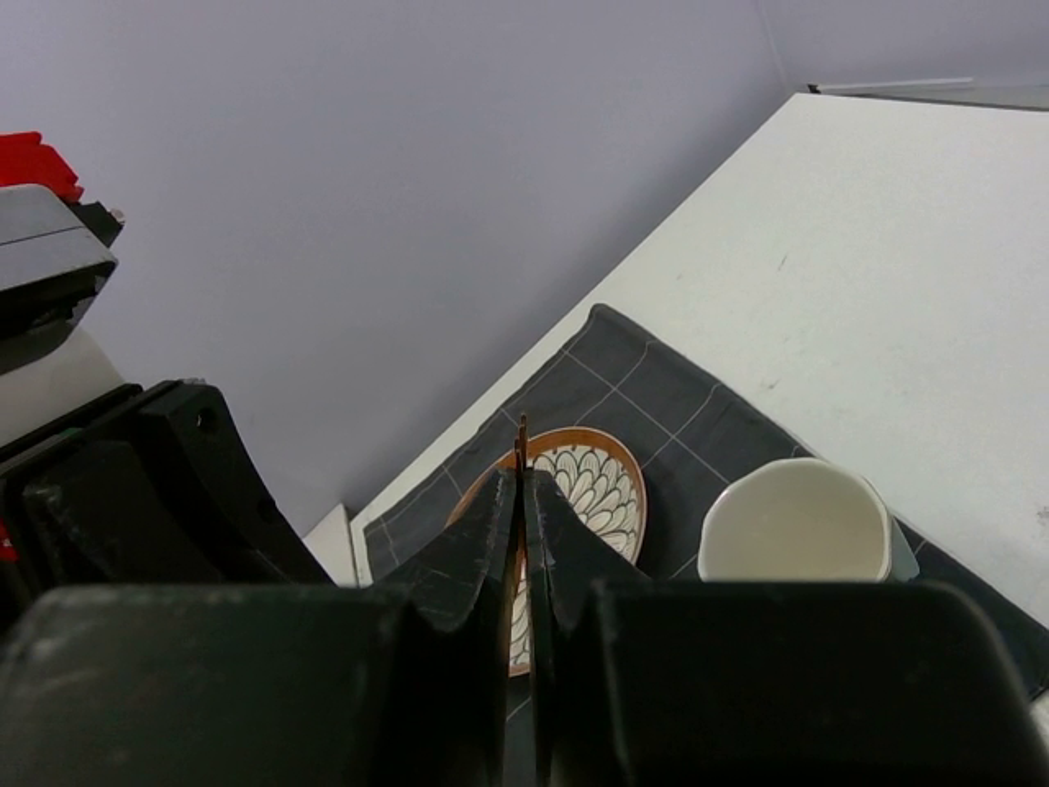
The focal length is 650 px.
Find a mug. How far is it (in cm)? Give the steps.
Pixel: (799, 520)
Opposite edges: (705, 519), (892, 519)
Size in pixels = 892 - 705 = 187 px
Physical size ≈ 8.0 cm
Depth = focal length · physical size / size in pixels = 650 · 8.0 / 187 = 27.8 cm
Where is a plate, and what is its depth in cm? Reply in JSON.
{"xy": [592, 466], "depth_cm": 52.2}
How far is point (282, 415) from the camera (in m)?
0.719
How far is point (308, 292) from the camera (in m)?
0.671
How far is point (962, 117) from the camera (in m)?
0.521
